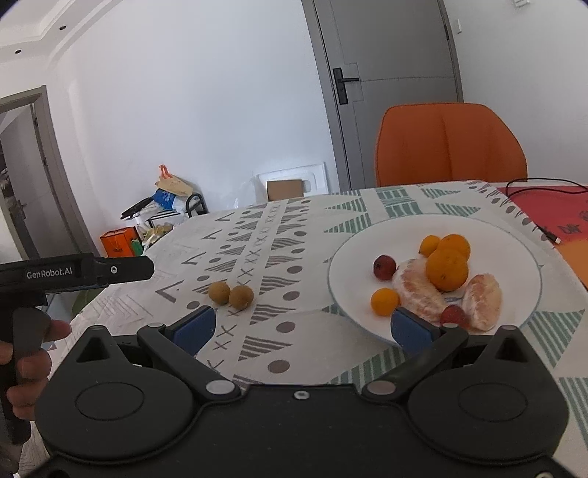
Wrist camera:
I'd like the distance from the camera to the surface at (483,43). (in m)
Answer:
0.850 m
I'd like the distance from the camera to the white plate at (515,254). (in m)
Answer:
0.214 m
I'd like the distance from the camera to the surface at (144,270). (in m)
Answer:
0.190 m
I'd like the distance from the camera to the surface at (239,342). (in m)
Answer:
0.247 m
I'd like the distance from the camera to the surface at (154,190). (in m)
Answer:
1.978 m
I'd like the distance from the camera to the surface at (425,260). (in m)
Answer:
0.275 m
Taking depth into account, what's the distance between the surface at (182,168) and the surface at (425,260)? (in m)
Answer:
1.973 m
